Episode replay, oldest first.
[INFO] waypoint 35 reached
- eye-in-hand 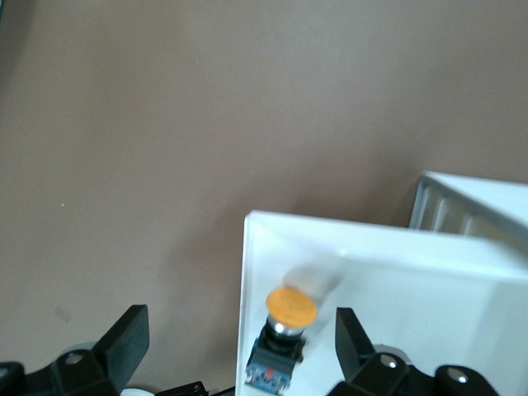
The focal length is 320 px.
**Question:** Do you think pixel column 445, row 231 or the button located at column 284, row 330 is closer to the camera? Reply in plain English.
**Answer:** The button located at column 284, row 330, by the look of it.

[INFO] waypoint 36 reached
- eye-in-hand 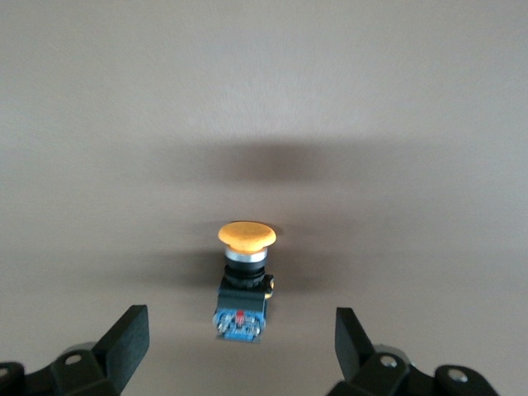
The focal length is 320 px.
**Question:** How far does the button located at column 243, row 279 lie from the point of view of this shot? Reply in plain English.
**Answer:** Somewhere near 0.215 meters.

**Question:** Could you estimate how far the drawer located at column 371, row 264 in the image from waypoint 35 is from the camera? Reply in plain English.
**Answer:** The camera is 0.212 meters from the drawer located at column 371, row 264 in the image from waypoint 35.

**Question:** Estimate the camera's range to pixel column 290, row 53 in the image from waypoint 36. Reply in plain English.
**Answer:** The camera is 0.211 meters from pixel column 290, row 53 in the image from waypoint 36.

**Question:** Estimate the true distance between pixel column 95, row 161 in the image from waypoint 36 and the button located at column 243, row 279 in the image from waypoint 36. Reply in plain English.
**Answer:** Around 0.137 meters.

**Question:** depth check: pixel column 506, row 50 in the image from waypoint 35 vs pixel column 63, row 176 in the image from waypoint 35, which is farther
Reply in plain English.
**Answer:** Pixel column 63, row 176 in the image from waypoint 35 is further.

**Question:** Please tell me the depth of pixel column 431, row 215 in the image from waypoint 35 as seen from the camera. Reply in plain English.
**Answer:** 0.362 meters, roughly.

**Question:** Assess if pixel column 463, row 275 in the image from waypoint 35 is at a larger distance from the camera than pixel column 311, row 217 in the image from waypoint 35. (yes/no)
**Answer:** no

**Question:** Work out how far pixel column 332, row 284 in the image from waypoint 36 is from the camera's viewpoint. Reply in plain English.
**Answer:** About 0.244 meters from the camera.

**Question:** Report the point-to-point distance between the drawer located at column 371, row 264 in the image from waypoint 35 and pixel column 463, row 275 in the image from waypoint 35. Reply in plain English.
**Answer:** Around 0.059 meters, point to point.

